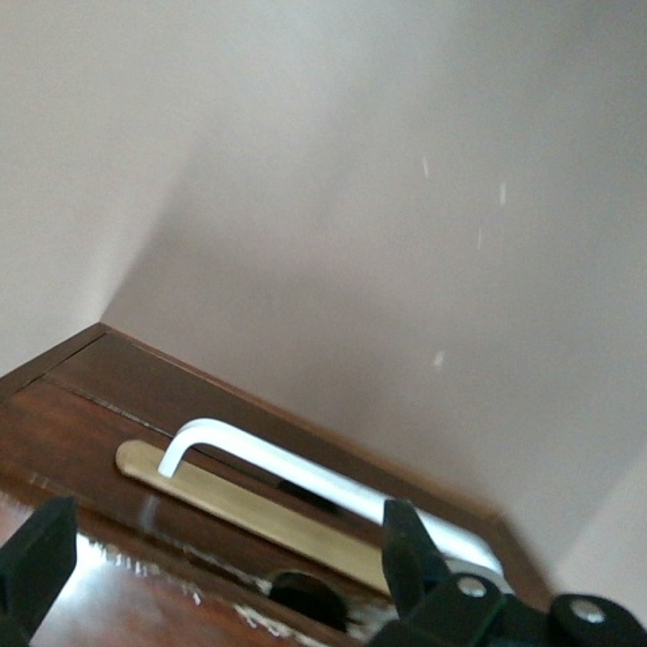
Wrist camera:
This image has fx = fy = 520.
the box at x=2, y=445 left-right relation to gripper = left
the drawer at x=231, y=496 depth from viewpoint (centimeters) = 24.7
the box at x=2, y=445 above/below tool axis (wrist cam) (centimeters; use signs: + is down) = -1.1
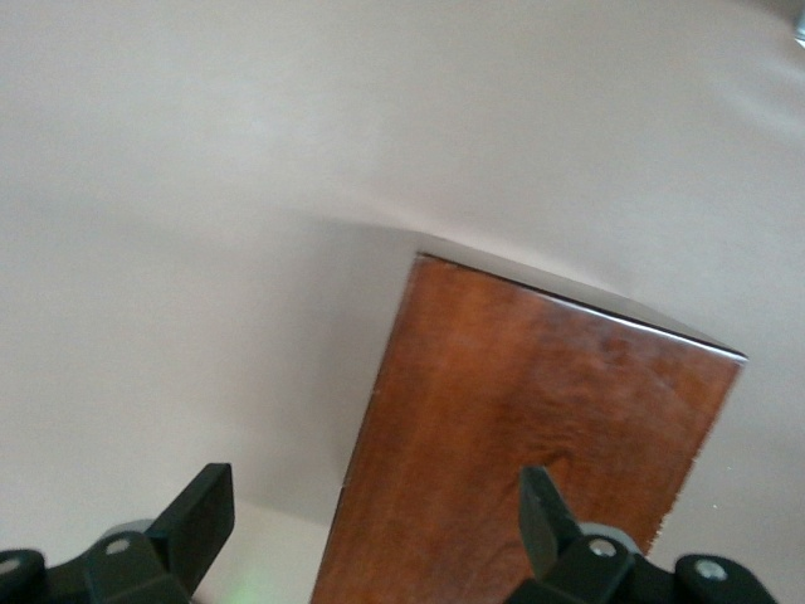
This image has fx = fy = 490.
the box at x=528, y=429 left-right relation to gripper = right
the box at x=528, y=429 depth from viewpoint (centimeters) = 38.2
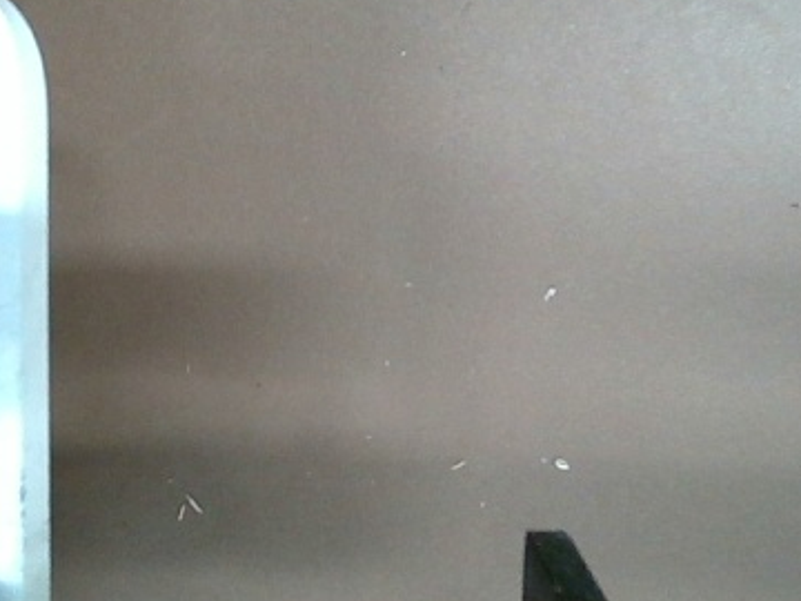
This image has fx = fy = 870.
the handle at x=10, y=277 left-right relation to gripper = left
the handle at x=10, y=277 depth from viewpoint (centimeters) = 12.6
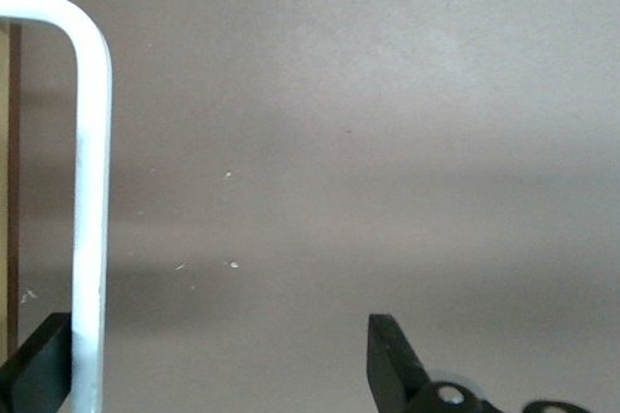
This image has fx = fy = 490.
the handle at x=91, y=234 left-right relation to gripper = left
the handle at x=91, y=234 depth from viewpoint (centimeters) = 13.1
